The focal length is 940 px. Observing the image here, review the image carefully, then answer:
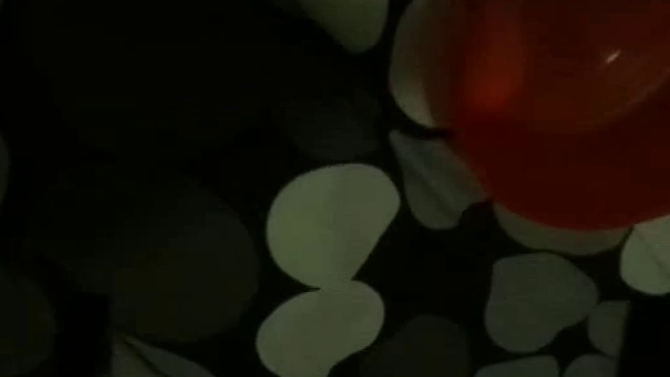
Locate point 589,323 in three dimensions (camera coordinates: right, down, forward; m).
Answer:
(0.109, 0.059, 0.433)

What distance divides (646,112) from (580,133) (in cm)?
2.2

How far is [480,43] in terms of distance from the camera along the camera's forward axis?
12.60 inches

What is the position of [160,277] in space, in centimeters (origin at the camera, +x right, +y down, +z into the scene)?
(-6.6, 3.3, 34.8)

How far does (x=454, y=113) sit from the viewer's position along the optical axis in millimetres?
337

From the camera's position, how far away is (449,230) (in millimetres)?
382

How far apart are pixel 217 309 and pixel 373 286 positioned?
2.51 inches

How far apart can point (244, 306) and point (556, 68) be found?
5.51 inches

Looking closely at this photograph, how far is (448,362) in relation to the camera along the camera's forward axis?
0.422 meters

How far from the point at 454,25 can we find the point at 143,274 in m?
0.141

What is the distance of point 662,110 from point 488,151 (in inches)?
2.35

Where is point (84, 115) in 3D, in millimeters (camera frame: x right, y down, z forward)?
(-85, -25, 312)

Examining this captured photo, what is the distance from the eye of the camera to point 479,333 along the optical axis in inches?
16.48

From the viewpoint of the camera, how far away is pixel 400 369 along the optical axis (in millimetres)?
415

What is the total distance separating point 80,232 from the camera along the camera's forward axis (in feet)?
1.094

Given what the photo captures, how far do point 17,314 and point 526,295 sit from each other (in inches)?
8.34

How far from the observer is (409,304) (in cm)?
39.5

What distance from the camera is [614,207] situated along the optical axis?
0.338 m
